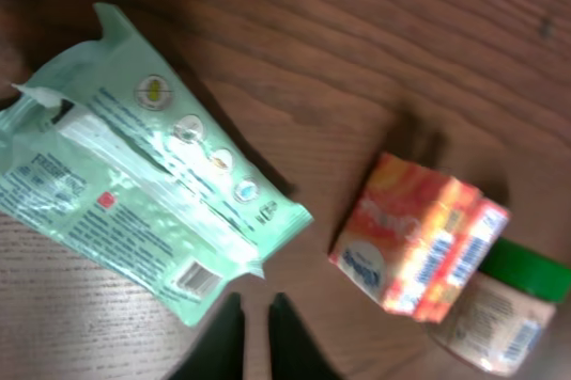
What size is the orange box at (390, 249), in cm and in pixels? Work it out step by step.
True span ≈ 7.2 cm
Edges: (367, 293), (432, 171)
Span in the image = sqrt((432 - 367)^2 + (293 - 171)^2) = 138 px
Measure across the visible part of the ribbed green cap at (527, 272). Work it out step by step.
True span ≈ 2.5 cm
Edges: (520, 289), (536, 253)
Span in the image = sqrt((536 - 520)^2 + (289 - 253)^2) = 39 px
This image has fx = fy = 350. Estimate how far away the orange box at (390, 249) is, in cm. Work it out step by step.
Depth = focal length * true span / span in the image = 350 * 7.2 / 138 = 18.3 cm
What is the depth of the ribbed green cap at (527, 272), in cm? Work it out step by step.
Depth = focal length * true span / span in the image = 350 * 2.5 / 39 = 22.4 cm
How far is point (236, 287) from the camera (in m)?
0.198
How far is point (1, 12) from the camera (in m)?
0.117
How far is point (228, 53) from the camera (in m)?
0.152
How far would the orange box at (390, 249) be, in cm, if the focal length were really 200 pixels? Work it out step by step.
Depth = focal length * true span / span in the image = 200 * 7.2 / 138 = 10.4 cm
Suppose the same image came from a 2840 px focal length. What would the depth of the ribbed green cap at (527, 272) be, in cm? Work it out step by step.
Depth = focal length * true span / span in the image = 2840 * 2.5 / 39 = 182.1 cm
